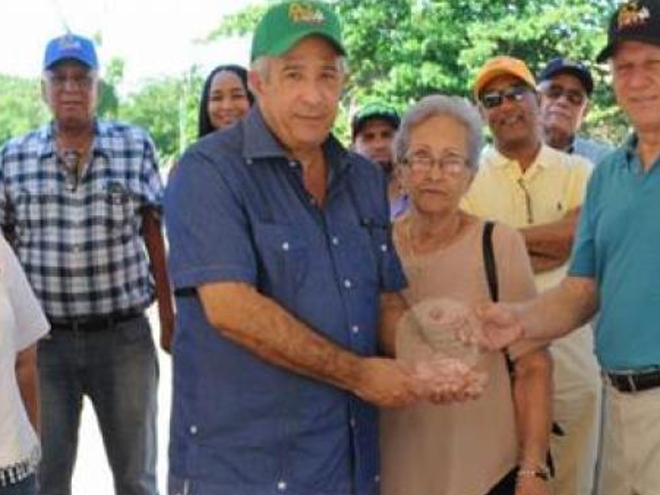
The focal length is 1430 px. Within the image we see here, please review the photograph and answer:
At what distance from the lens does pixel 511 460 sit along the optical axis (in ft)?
13.3

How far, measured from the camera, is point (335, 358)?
3320 millimetres

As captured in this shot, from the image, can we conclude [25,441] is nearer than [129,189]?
Yes

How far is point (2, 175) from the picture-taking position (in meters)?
5.94

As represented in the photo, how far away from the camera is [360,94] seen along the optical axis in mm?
35628

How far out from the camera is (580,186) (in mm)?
5678

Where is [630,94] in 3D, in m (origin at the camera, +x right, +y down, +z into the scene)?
(0.83, -0.42, 3.94)

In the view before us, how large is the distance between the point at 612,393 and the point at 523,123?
1.92m

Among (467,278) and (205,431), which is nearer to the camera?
(205,431)

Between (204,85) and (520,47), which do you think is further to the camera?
(520,47)

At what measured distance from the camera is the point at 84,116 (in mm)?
5860

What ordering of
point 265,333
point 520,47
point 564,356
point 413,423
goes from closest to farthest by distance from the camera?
point 265,333 < point 413,423 < point 564,356 < point 520,47

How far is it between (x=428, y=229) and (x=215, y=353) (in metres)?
0.98

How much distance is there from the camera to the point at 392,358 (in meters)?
3.88

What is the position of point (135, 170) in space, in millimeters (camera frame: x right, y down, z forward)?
(-802, -317, 5906)

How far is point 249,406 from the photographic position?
3.41 metres

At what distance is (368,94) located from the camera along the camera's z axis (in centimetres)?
3500

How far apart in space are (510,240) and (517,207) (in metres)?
1.57

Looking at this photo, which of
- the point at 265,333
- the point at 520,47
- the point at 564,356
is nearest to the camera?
the point at 265,333

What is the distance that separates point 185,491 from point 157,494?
2.51 m

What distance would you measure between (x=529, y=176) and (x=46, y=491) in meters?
2.31

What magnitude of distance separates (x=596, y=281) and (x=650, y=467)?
0.58 m

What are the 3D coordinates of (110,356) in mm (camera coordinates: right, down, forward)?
(-887, 441, 5777)
